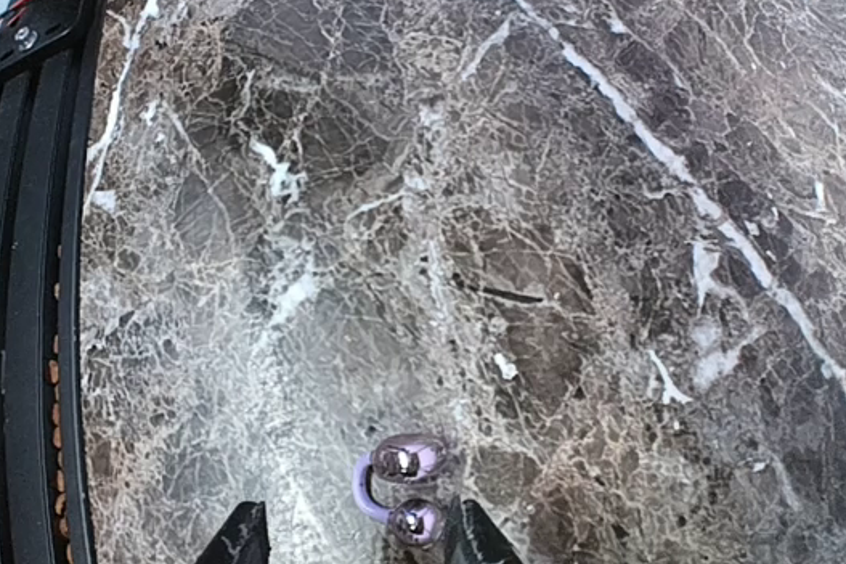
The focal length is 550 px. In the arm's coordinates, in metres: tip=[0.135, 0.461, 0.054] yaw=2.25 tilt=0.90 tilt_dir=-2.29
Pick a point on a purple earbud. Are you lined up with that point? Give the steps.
Purple earbud: at (406, 458)
Going straight down, the gripper lands at: (392, 515)
Error right in the image ≈ 0.005 m
Error up in the image ≈ 0.015 m
Image right, in the arm's axes = (cos(yaw), sin(yaw)) = (cos(2.25), sin(2.25)) = (-0.628, 0.778)
Image up, in the arm's axes = (-sin(yaw), cos(yaw)) = (-0.778, -0.628)
Move = error right * image right + error up * image up = 0.005 * (-0.628, 0.778) + 0.015 * (-0.778, -0.628) = (-0.015, -0.006) m
New position = tip + move = (0.135, 0.461) + (-0.015, -0.006) = (0.120, 0.455) m
Distance to move = sqrt((-0.015)^2 + (-0.006)^2) = 0.016 m
Lined up (within 0.02 m)? 0.016 < 0.02, so yes
